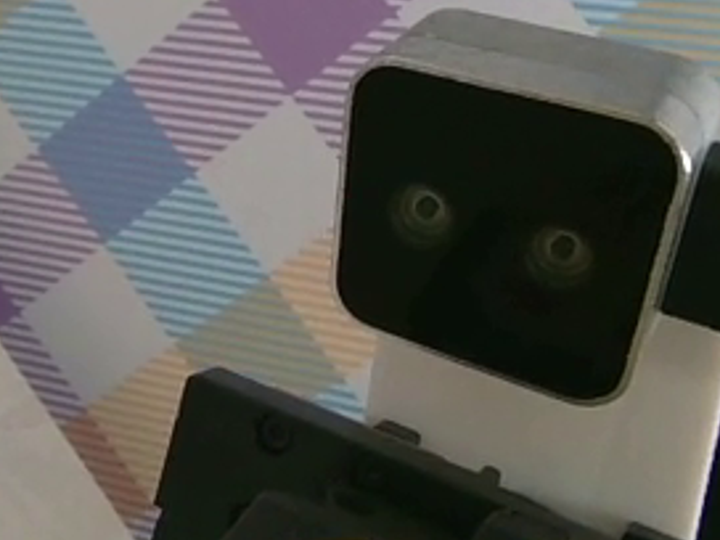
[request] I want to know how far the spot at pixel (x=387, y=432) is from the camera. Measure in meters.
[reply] 0.170 m
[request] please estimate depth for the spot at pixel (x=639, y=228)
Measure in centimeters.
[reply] 13.4 cm
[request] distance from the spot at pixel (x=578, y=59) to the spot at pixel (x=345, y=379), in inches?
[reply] 23.8 in
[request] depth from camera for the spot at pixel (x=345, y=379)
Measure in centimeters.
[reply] 73.4 cm
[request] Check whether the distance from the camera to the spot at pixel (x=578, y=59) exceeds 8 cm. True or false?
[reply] True
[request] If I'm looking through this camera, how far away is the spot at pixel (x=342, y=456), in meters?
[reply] 0.158 m
